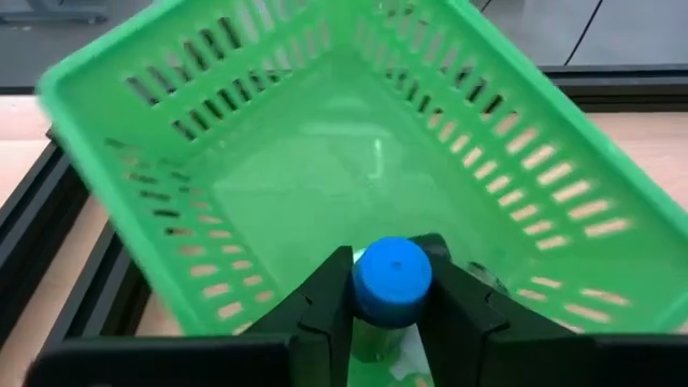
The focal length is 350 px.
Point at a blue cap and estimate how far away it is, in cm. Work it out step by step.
Location: (392, 270)
Edge pixels: (392, 237), (392, 327)
Span in the image = 327 - 237 = 90 px
Actual span: about 2.1 cm
Distance = focal length * actual span / span in the image = 350 * 2.1 / 90 = 8.2 cm
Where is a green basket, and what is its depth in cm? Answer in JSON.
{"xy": [285, 129], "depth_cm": 18.7}
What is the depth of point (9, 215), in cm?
16.5
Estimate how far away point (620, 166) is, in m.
0.103
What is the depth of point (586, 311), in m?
0.115
